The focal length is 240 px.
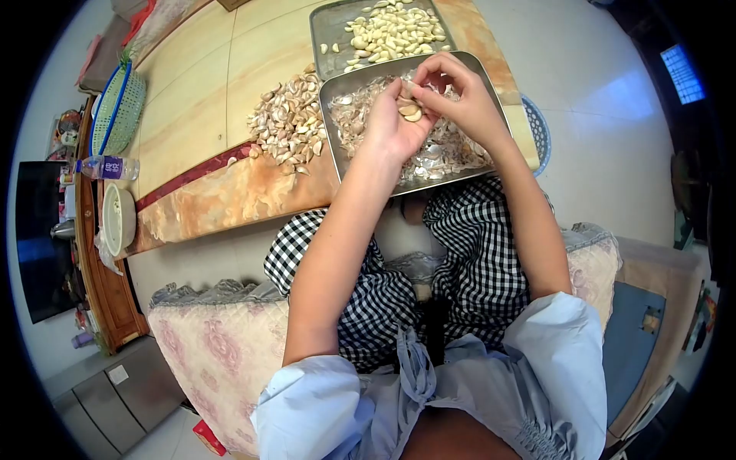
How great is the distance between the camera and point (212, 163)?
0.378 m

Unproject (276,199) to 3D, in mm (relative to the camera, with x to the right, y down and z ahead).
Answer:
(-149, -46, 367)

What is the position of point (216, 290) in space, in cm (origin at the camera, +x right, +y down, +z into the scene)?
(-51.3, 21.4, 66.6)

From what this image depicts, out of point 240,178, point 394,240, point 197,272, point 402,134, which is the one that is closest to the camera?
point 402,134

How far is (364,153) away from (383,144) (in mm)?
20

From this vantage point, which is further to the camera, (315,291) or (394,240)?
(394,240)

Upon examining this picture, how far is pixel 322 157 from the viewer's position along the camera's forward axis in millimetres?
351

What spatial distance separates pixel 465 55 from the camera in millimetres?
268

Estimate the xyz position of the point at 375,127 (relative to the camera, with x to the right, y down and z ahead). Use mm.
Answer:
(8, -97, 216)

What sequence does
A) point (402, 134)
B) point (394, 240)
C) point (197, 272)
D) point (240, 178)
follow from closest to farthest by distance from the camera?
1. point (402, 134)
2. point (240, 178)
3. point (394, 240)
4. point (197, 272)

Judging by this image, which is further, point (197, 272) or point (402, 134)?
point (197, 272)

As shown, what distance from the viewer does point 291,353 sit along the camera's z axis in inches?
8.92

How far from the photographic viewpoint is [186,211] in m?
0.401

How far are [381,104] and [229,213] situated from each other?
0.329m

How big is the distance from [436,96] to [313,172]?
22.1 centimetres

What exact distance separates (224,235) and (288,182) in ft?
2.513

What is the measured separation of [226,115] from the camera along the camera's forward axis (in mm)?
367

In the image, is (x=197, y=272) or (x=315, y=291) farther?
(x=197, y=272)

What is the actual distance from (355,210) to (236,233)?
0.881 metres

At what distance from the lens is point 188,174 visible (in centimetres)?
39.6

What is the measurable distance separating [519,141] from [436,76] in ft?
0.662

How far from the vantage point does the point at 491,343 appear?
33.2 centimetres

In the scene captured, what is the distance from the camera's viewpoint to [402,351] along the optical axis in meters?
0.280
